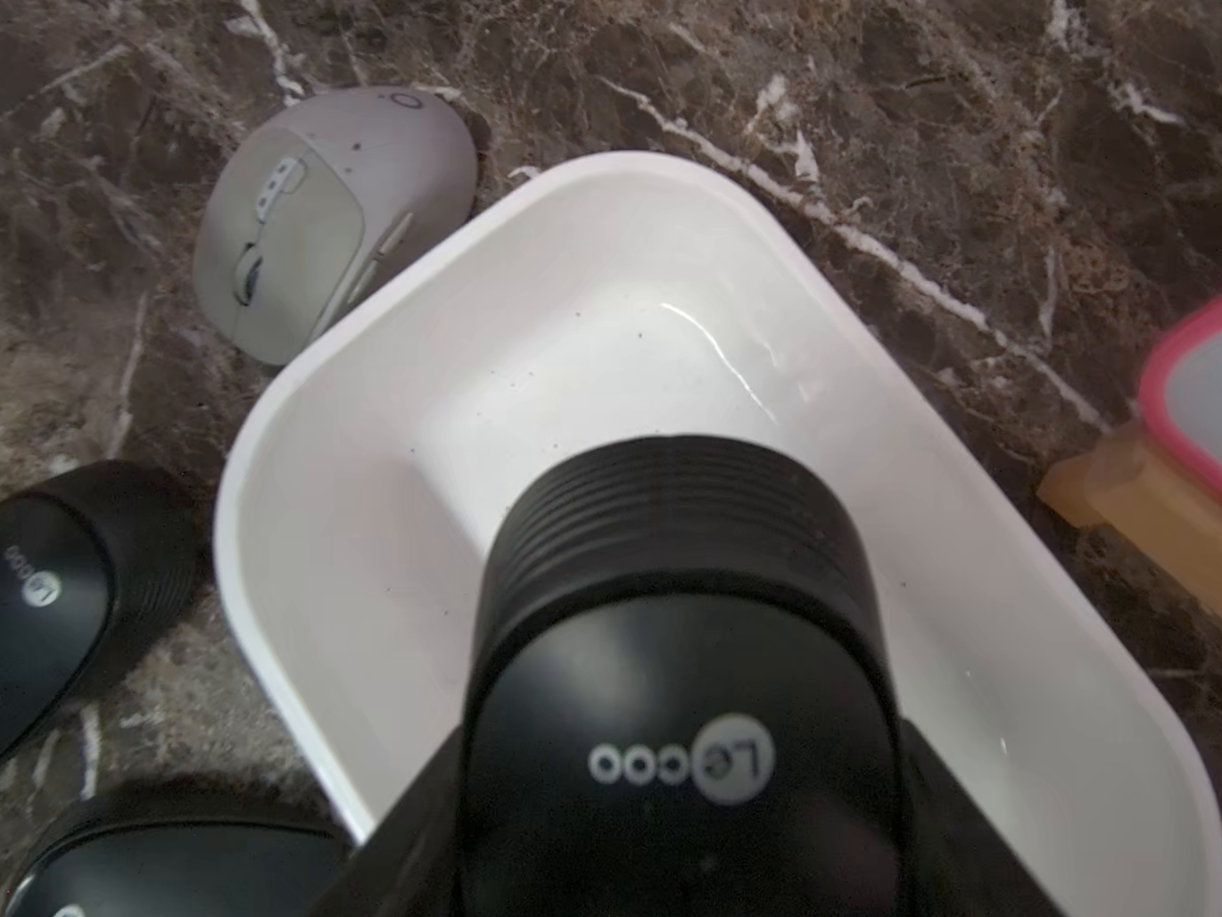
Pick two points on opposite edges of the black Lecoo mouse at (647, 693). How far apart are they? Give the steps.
True span ≈ 5.3 cm
Edge pixels: (466, 693), (892, 693)
Apparent span = 892 − 466 = 426 px
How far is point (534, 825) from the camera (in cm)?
6.7
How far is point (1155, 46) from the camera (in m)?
0.25
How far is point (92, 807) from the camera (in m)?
0.19
